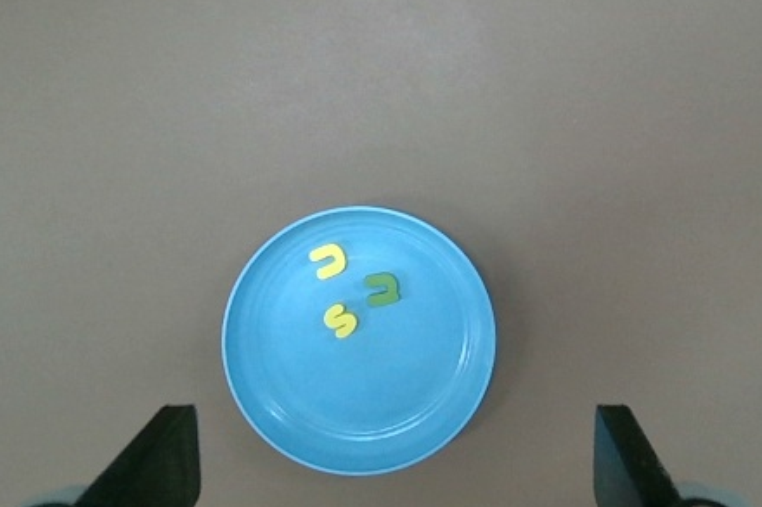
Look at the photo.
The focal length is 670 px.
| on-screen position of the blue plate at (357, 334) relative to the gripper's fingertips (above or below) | above |
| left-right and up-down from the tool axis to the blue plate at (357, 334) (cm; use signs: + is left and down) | 5.3, 9.4 |
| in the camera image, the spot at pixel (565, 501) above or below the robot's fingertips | below |
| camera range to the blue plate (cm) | 50.1 |
